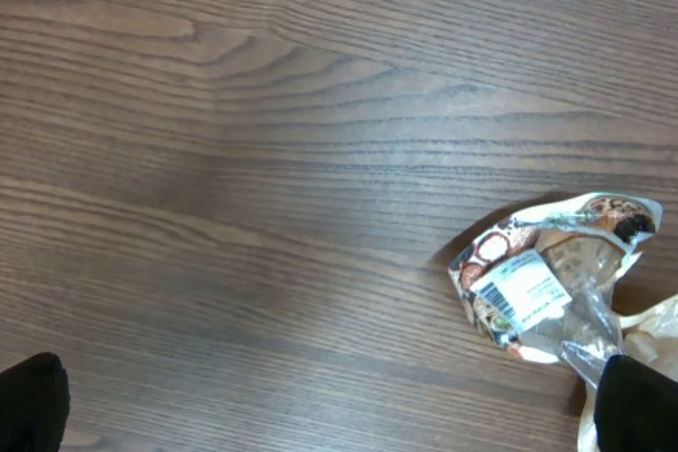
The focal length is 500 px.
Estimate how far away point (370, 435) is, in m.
0.34
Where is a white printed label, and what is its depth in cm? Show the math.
Pixel: (523, 289)
Edges: (500, 265), (540, 320)
Size in pixels = √((540 - 500)² + (320 - 265)²) = 68 px
Physical size ≈ 4.2 cm
Distance from the camera = focal length · physical size / size in pixels = 500 · 4.2 / 68 = 30.9 cm
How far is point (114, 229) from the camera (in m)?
0.33
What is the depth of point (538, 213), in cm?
31.9
